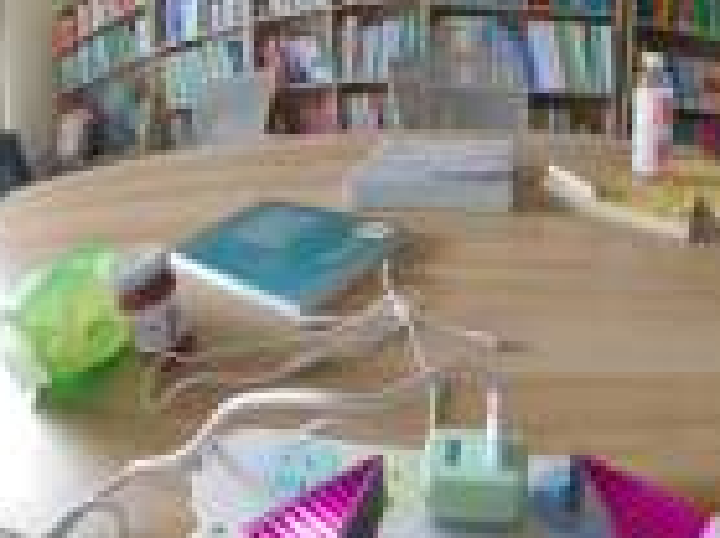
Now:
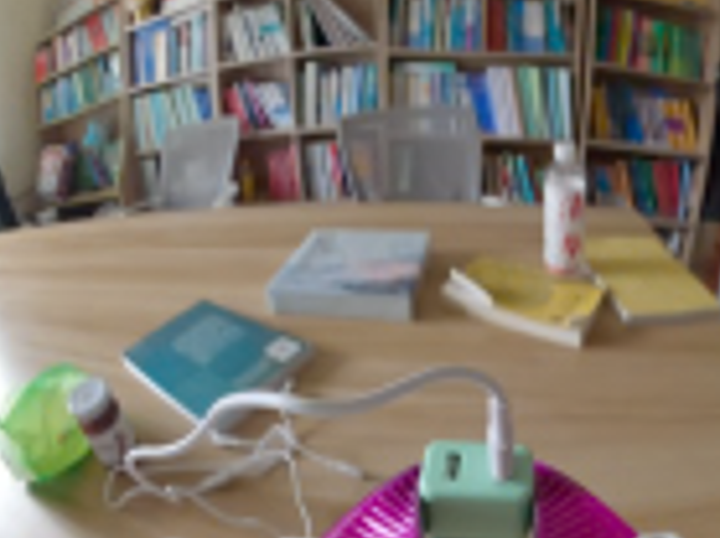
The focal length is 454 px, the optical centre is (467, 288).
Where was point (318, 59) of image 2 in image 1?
[358, 12]
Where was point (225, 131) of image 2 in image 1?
[260, 84]
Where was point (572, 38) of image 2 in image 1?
out of view
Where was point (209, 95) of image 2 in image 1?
[243, 50]
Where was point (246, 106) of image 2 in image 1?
[281, 59]
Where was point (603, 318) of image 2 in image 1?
[699, 220]
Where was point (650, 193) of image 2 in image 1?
hidden
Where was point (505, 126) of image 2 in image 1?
[548, 79]
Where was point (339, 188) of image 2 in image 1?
hidden
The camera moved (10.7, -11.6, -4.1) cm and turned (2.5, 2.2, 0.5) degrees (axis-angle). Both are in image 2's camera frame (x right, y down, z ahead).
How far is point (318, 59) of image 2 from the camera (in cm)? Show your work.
Same point in image 1: (358, 12)
Lens distortion: too large to triangulate
Depth by eye ≈ 174.9 cm
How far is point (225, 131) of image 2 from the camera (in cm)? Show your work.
Same point in image 1: (260, 84)
Lens distortion: too large to triangulate
Depth by eye ≈ 178.4 cm
